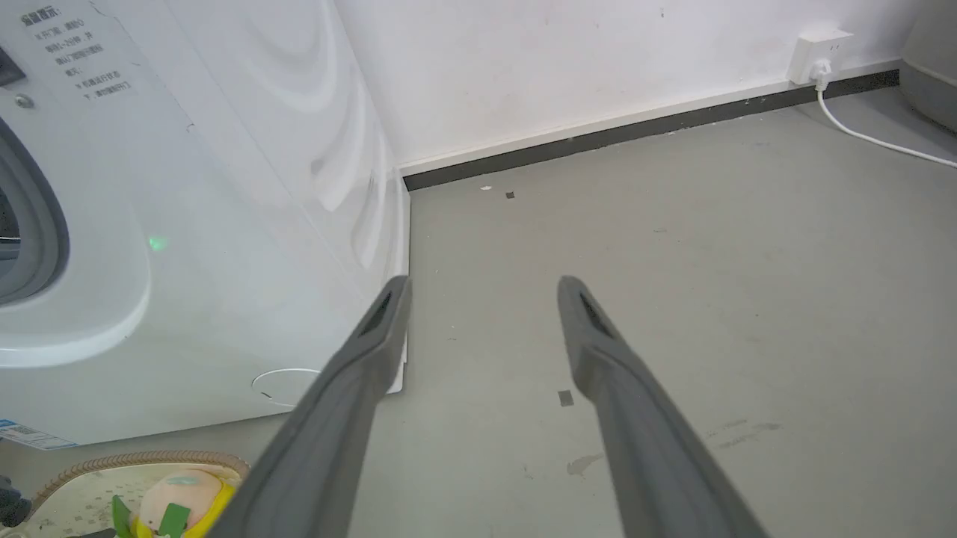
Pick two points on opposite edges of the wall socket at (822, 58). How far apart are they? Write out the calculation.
Actual span ≈ 10.1 cm
Endpoints: (794, 49), (841, 64)
Span in the image = √((841 - 794)² + (64 - 49)²) = 49 px
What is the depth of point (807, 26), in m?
0.70
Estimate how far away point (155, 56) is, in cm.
19.5
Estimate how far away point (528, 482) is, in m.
0.42
